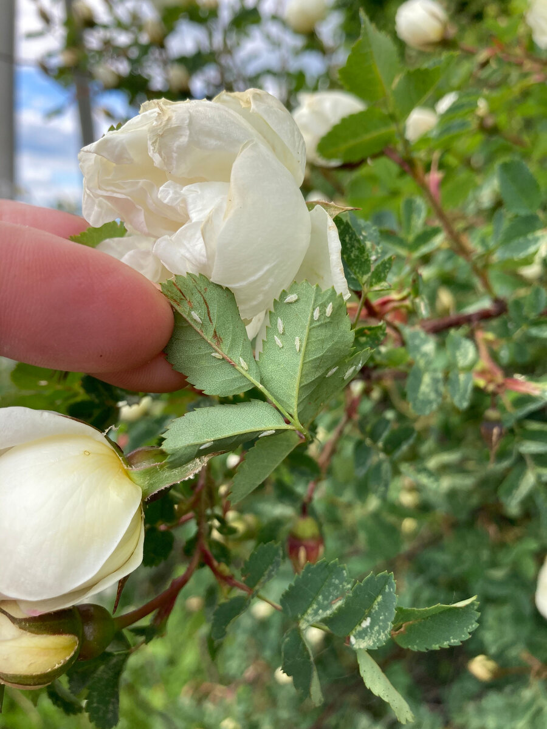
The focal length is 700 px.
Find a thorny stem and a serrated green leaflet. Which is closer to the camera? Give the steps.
Thorny stem: at (442, 216), depth: about 16.8 cm
Serrated green leaflet: at (304, 347), depth: about 9.1 cm
Comparison: 9.1 < 16.8
Closer to the camera: serrated green leaflet
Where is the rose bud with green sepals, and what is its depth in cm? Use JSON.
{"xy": [305, 543], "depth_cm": 14.4}
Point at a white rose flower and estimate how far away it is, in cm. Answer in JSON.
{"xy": [217, 194], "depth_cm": 9.2}
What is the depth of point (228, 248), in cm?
8.8
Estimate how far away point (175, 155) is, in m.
0.090
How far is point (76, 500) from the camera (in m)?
0.082
